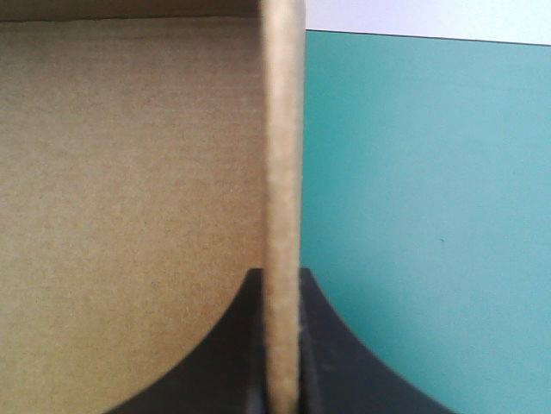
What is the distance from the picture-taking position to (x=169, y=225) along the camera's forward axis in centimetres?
16.3

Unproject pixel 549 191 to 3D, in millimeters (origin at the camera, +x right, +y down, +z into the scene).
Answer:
(230, 3, 359)

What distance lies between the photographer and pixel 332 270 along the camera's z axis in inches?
15.22

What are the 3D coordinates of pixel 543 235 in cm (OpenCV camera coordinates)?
(21.8, 3.9, 34.9)

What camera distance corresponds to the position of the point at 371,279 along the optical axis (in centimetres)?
37.5

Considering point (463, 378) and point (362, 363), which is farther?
point (463, 378)

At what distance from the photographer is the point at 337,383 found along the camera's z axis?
67mm

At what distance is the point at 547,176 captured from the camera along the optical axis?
1.192ft

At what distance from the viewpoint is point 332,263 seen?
1.276ft

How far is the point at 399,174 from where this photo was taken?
401mm

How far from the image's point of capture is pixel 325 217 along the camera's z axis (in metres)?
0.41

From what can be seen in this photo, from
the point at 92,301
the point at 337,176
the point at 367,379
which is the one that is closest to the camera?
the point at 367,379

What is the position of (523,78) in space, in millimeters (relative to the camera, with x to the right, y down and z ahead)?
(230, -100, 399)

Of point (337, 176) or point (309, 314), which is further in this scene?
point (337, 176)

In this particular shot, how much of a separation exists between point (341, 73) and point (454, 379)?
30.4 cm

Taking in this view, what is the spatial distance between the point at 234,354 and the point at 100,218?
109 millimetres

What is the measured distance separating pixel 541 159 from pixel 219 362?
0.38 metres

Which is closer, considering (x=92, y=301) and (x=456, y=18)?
(x=92, y=301)

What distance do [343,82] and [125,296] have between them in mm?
349

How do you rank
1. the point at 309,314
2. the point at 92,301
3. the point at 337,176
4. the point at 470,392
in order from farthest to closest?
the point at 337,176 > the point at 470,392 > the point at 92,301 > the point at 309,314

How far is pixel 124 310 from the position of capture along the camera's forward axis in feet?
0.56

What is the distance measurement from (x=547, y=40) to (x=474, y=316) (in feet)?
0.89

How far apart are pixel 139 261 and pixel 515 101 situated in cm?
37.1
